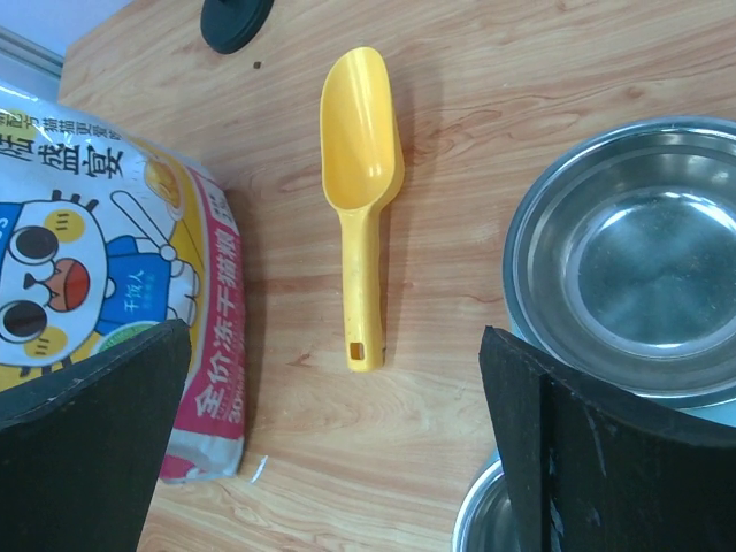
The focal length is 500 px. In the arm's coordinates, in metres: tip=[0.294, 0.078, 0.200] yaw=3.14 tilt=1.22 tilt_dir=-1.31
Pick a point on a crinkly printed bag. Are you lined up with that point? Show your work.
Crinkly printed bag: pixel (54, 235)
Spot straight below the gripper: (525, 366)
Offset right in the image ≈ -0.232 m
Offset up in the image ≈ 0.083 m
Image right, in the arm's axes = (cos(yaw), sin(yaw)) = (cos(3.14), sin(3.14)) = (-1.000, 0.002)
Image up, in the arm's axes = (-sin(yaw), cos(yaw)) = (-0.002, -1.000)
Move = offset right * image right + offset up * image up = -0.232 * (-1.000, 0.002) + 0.083 * (-0.002, -1.000) = (0.232, -0.083) m
Goal = tip + move = (0.294, 0.078) + (0.232, -0.083) = (0.526, -0.005) m
Distance to move = sqrt(0.232^2 + (-0.083)^2) = 0.246 m
Lined up (within 0.02 m)? 0.246 >= 0.02, so no
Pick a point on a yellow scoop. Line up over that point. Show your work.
Yellow scoop: pixel (359, 127)
Spot straight below the gripper: (525, 366)
Offset right in the image ≈ -0.093 m
Offset up in the image ≈ 0.176 m
Image right, in the arm's axes = (cos(yaw), sin(yaw)) = (cos(3.14), sin(3.14)) = (-1.000, 0.002)
Image up, in the arm's axes = (-sin(yaw), cos(yaw)) = (-0.002, -1.000)
Move = offset right * image right + offset up * image up = -0.093 * (-1.000, 0.002) + 0.176 * (-0.002, -1.000) = (0.093, -0.176) m
Goal = tip + move = (0.294, 0.078) + (0.093, -0.176) = (0.387, -0.098) m
Distance to move = sqrt(0.093^2 + (-0.176)^2) = 0.199 m
Lined up before the move (within 0.02 m)? 0.199 >= 0.02, so no
